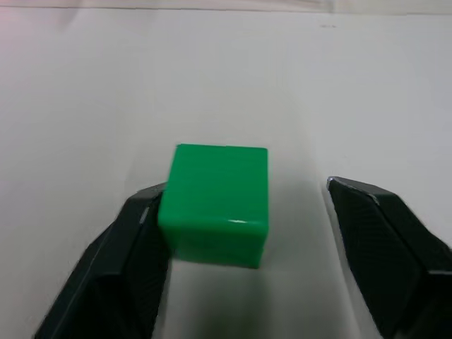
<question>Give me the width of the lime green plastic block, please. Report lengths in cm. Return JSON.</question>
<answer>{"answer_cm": 2.8}</answer>
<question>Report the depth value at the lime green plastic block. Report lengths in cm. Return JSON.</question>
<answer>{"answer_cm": 7.1}</answer>
